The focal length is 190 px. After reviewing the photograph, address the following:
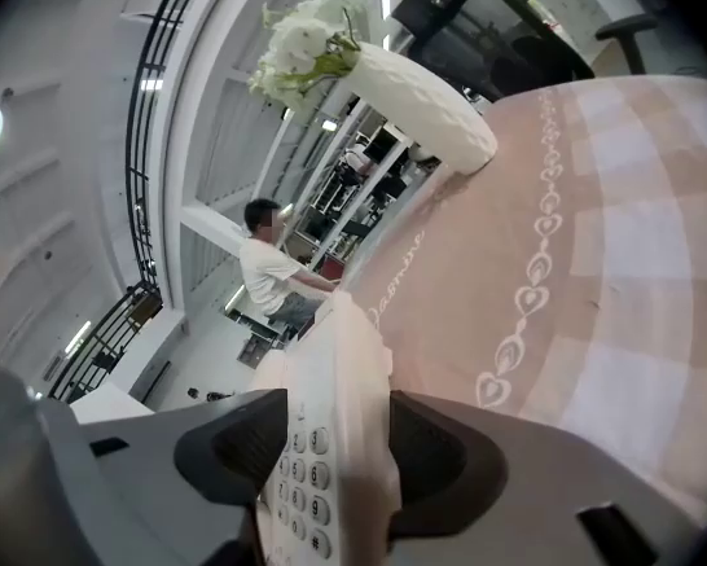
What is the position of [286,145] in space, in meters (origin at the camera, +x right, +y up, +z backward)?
(-0.580, 1.257, -1.522)

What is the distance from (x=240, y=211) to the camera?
3.330m

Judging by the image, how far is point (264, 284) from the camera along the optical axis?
1285 millimetres

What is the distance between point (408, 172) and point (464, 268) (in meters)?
2.178

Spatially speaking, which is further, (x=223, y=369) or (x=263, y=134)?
(x=223, y=369)

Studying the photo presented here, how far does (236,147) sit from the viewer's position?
2.194 meters

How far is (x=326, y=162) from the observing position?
1376mm

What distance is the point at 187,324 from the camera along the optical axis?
334.1cm

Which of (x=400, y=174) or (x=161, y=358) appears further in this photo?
(x=161, y=358)

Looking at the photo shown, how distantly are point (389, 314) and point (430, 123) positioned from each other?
0.204m

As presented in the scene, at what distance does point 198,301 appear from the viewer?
3653 millimetres

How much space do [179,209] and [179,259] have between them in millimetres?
830

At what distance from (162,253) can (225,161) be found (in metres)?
1.570

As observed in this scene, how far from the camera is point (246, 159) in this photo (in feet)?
8.697

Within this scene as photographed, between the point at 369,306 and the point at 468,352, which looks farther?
the point at 369,306

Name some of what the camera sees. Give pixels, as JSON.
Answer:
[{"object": "keypad", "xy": [302, 485]}]

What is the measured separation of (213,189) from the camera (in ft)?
7.700

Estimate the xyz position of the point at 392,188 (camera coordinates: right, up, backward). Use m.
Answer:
(0.526, 1.239, -2.434)
